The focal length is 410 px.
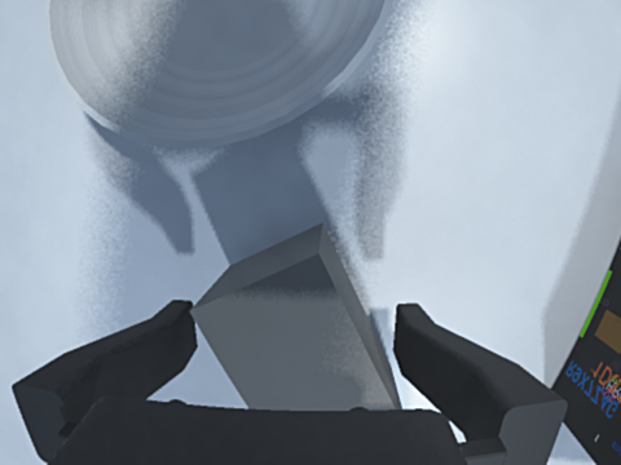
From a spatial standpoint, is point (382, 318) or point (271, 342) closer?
point (271, 342)

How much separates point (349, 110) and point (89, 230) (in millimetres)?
137

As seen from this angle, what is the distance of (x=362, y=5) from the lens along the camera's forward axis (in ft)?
0.457

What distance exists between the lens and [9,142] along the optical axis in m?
0.179

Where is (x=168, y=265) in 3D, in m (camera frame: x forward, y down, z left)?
(0.186, 0.015, 0.067)

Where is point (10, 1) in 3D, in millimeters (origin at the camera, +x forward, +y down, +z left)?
(164, -130, 171)

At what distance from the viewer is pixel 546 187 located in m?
0.170

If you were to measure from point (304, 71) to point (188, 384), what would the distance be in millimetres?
161

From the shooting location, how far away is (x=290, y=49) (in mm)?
158

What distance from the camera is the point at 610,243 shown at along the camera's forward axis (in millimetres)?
173

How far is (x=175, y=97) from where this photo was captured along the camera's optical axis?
159mm

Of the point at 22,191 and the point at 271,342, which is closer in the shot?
the point at 271,342

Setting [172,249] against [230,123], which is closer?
[230,123]

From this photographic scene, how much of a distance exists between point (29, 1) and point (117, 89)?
0.100 metres

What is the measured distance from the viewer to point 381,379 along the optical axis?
0.130m

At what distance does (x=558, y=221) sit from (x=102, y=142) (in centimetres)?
22.1

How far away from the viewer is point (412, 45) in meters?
0.162
